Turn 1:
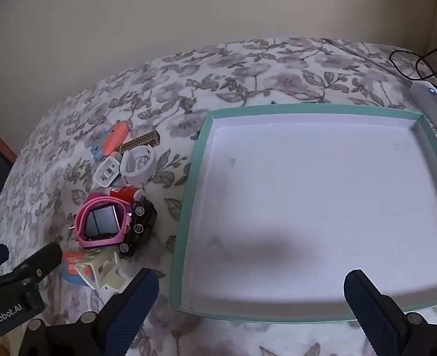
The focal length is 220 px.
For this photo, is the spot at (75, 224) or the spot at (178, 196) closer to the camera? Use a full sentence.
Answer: Checking the spot at (75, 224) against the spot at (178, 196), the one with less depth is the spot at (75, 224).
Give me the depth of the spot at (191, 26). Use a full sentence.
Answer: The distance from the camera to the spot at (191, 26) comes out to 468 mm.
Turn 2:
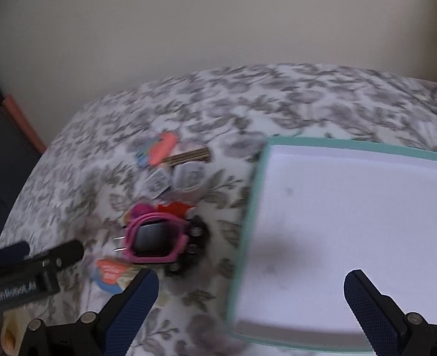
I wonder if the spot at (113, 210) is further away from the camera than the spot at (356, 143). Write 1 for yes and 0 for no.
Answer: 1
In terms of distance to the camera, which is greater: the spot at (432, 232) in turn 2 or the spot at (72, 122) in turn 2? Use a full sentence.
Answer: Given the spot at (432, 232) in turn 2 and the spot at (72, 122) in turn 2, the farther one from the lens is the spot at (72, 122) in turn 2.
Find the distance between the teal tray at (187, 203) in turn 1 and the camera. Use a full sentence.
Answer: The teal tray at (187, 203) in turn 1 appears at a camera distance of 220 mm.
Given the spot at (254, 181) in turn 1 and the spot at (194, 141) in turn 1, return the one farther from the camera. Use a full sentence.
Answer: Given the spot at (254, 181) in turn 1 and the spot at (194, 141) in turn 1, the farther one from the lens is the spot at (194, 141) in turn 1.
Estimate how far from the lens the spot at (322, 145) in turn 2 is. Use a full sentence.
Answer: The distance from the camera to the spot at (322, 145) in turn 2 is 259 mm.
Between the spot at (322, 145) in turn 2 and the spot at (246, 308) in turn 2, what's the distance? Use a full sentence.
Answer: Measured point to point, the spot at (322, 145) in turn 2 and the spot at (246, 308) in turn 2 are 211 mm apart.
